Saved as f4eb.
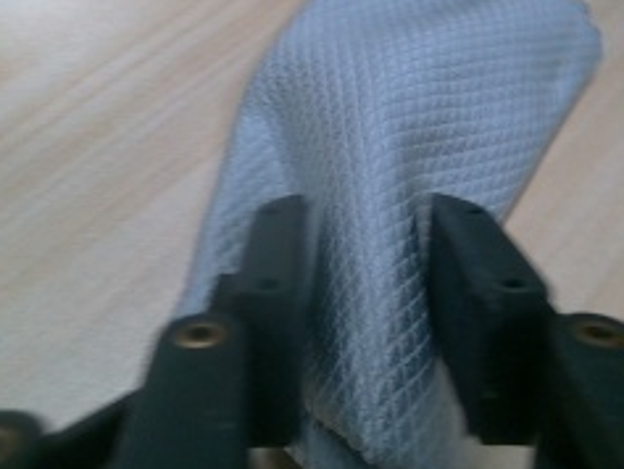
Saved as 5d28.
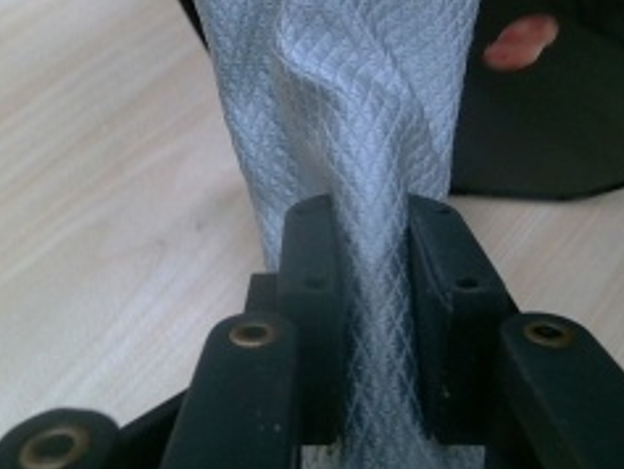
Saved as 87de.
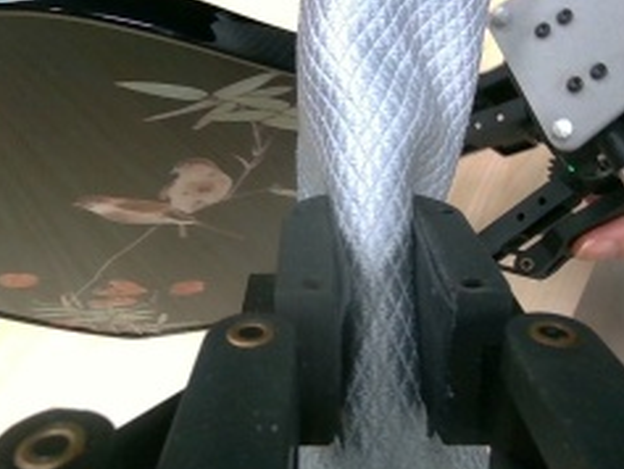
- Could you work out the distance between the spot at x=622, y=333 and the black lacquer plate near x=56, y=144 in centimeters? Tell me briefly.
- roughly 38.6 centimetres
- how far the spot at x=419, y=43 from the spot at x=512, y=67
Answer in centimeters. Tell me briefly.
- That's roughly 11.3 centimetres.
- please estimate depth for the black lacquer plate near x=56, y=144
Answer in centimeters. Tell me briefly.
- I'd estimate 14.5 centimetres.
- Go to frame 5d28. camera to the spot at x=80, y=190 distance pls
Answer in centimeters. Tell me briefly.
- Estimated at 21.0 centimetres.
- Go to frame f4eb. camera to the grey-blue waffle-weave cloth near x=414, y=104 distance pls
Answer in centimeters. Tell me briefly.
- Close to 10.9 centimetres.
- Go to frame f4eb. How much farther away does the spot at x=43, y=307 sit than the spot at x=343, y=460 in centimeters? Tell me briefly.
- The gap is 2.4 centimetres.
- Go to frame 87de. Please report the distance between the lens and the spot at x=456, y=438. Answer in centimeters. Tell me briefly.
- That's 7.9 centimetres.
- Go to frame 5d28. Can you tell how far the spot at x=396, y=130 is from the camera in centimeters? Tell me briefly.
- It's 9.7 centimetres away.
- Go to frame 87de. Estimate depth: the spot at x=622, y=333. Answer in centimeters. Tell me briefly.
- Approximately 39.5 centimetres.
